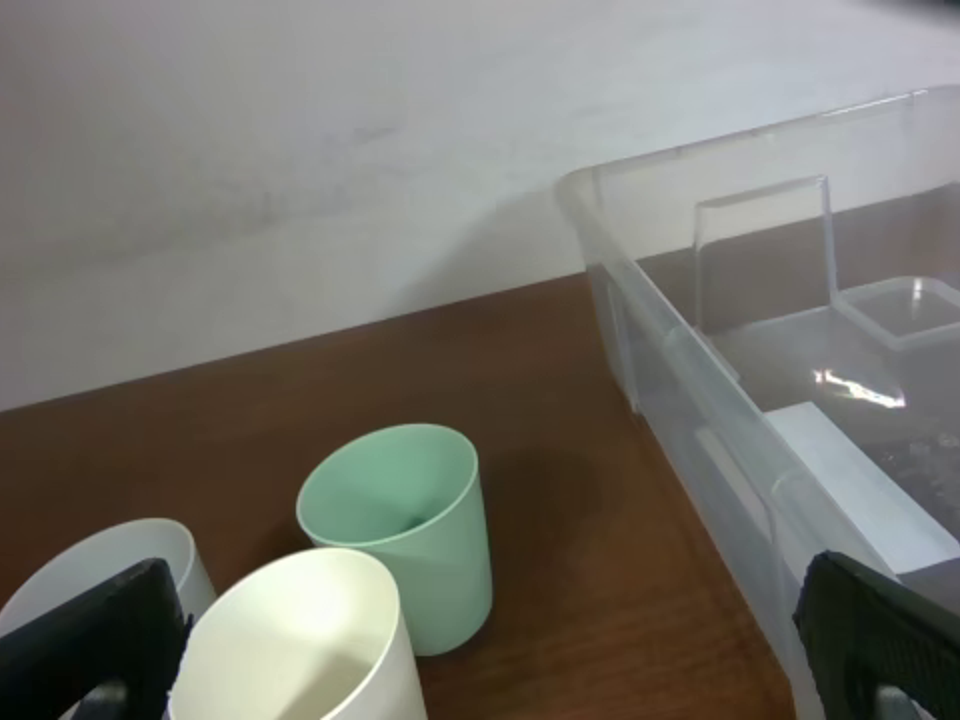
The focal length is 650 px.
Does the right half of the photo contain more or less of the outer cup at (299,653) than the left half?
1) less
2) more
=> 1) less
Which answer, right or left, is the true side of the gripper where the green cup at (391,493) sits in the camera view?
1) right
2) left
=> 2) left
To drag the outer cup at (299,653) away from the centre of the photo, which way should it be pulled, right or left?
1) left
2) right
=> 1) left
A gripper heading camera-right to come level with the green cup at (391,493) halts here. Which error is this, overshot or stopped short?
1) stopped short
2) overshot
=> 2) overshot
